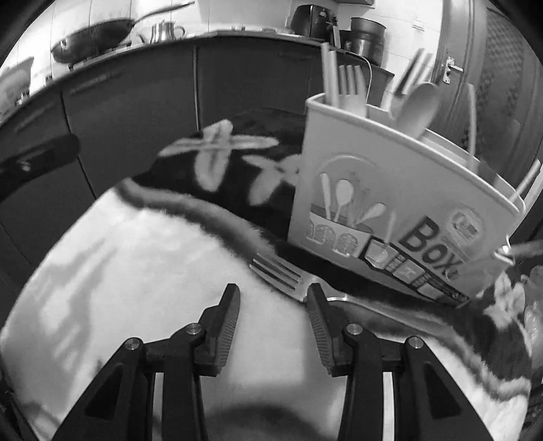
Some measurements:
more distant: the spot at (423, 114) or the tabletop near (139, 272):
the tabletop near (139, 272)
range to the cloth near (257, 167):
23.2 centimeters
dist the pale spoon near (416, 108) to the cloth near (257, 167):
17.2 centimeters
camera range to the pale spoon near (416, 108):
10.2 centimeters
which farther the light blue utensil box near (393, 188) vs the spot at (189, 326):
the light blue utensil box near (393, 188)
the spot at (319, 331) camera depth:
8.6 centimeters
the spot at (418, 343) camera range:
6.0 centimeters
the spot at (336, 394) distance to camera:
8.4 centimeters
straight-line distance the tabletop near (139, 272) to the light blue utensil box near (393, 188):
17.1 centimeters
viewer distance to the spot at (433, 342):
10.2 centimeters
